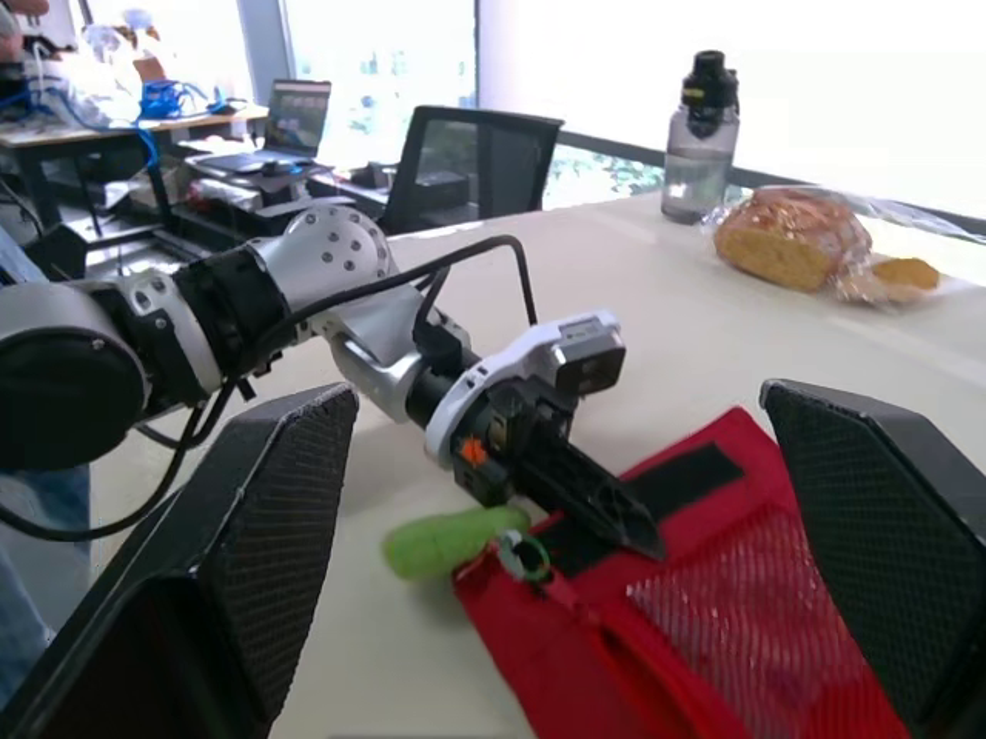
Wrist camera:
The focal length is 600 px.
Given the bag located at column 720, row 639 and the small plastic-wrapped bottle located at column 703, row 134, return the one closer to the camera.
the bag
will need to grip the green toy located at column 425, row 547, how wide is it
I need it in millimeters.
~21 millimetres
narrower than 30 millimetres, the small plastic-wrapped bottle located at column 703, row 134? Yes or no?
no
